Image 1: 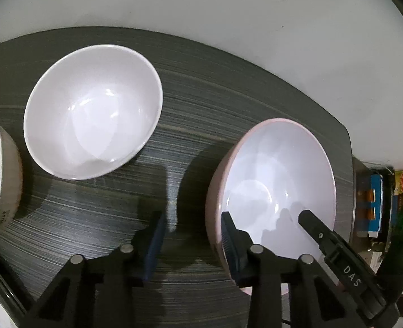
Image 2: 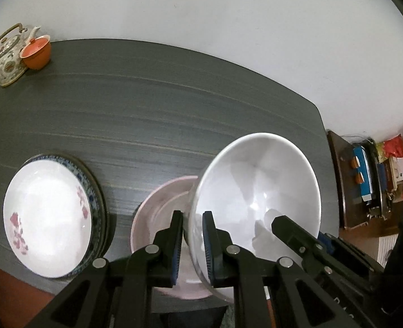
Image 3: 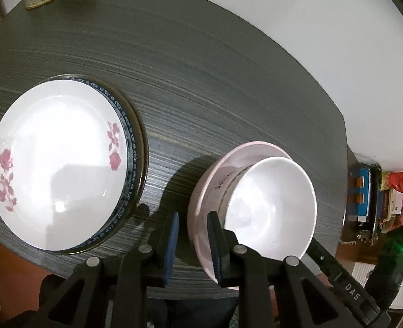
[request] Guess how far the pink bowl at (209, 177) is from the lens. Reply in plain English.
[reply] That's 0.132 m.
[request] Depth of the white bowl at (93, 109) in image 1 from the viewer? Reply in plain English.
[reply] Its depth is about 0.131 m.
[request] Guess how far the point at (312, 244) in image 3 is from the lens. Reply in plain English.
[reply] About 0.162 m.
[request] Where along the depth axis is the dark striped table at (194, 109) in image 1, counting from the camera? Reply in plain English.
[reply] Its depth is about 0.176 m.
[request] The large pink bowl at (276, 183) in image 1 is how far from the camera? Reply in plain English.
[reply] 0.164 m.
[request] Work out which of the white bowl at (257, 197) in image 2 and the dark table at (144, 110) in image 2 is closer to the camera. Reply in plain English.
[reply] Closer: the white bowl
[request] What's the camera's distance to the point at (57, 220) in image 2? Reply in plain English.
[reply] The depth is 0.167 m.
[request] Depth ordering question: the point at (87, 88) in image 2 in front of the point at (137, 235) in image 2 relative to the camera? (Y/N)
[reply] N
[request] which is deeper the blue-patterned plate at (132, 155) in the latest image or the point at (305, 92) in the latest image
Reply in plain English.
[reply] Probably the point at (305, 92) in the latest image.
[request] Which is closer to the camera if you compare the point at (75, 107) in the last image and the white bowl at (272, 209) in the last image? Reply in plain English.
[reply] Looks like the point at (75, 107) in the last image.
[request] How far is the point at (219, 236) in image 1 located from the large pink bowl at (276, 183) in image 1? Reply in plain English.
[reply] roughly 0.102 m
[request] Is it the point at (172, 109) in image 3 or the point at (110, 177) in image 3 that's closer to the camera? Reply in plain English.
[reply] The point at (110, 177) in image 3 is closer to the camera.
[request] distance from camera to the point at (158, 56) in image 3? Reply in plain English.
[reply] Estimated at 0.195 m.
